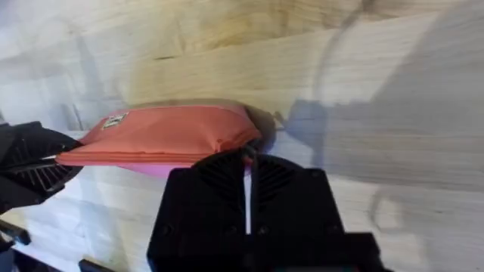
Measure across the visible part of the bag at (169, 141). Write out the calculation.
Actual span ≈ 18.4 cm
Edges: (79, 147), (261, 135)
Apparent span = √((261 − 79)² + (147 − 135)²) = 182 px
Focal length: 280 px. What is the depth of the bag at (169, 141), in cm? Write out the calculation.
Depth = focal length × actual span ÷ apparent span = 280 × 18.4 ÷ 182 = 28.3 cm
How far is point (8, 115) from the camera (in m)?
0.559
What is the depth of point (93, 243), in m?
0.547
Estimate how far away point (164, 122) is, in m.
0.277
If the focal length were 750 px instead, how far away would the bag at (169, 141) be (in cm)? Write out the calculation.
Depth = focal length × actual span ÷ apparent span = 750 × 18.4 ÷ 182 = 75.8 cm
